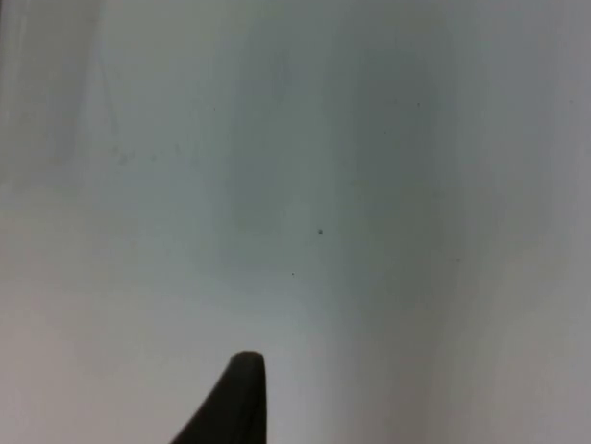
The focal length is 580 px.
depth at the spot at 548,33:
315 millimetres
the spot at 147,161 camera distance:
314 millimetres
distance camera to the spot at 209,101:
315 millimetres
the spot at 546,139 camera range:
313 millimetres
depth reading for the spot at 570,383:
307 millimetres
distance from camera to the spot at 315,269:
311 millimetres
